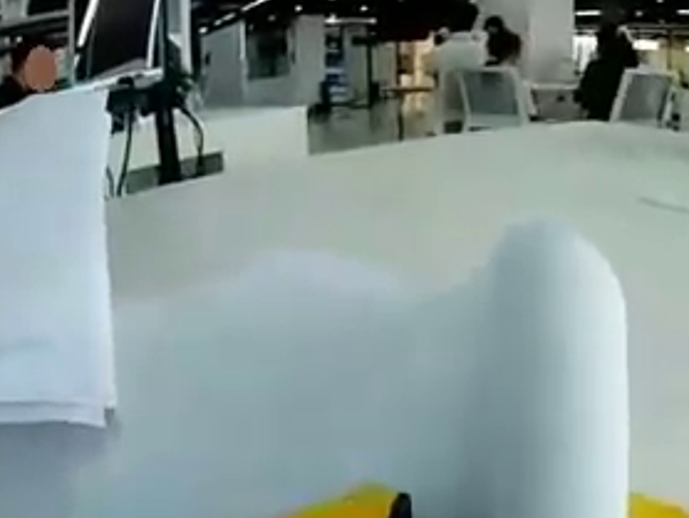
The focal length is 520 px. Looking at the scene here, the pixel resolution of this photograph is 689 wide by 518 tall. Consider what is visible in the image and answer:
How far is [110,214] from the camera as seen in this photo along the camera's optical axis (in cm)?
49.7

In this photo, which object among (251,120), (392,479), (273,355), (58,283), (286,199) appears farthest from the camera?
(251,120)

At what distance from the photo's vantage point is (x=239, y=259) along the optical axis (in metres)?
0.324

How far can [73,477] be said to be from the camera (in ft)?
0.464

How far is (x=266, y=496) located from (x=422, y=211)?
28.4 centimetres

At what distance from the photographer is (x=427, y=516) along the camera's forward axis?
0.116m

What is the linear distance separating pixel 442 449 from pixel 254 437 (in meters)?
0.059

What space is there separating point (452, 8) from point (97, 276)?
522.2cm

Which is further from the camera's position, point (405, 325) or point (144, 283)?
point (144, 283)

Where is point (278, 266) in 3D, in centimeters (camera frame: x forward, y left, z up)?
(30.5, 3.9, -0.4)

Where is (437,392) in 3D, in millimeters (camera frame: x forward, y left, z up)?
(168, -30, -45)

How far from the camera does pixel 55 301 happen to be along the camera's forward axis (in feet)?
0.530

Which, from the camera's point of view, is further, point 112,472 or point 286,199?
point 286,199

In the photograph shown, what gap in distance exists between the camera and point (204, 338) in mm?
226

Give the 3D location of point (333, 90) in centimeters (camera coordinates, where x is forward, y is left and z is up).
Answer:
(468.7, 15.5, 154.3)

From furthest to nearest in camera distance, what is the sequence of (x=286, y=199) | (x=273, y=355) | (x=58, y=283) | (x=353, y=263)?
(x=286, y=199), (x=353, y=263), (x=273, y=355), (x=58, y=283)

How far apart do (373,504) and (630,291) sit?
7.19 inches

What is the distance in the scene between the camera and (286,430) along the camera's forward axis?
16.0 cm

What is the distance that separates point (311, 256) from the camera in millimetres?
314

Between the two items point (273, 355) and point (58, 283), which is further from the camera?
point (273, 355)

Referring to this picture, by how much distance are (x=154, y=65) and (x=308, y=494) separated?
26.73 inches

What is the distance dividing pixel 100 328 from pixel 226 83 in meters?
3.901

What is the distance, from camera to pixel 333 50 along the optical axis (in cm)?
462.3
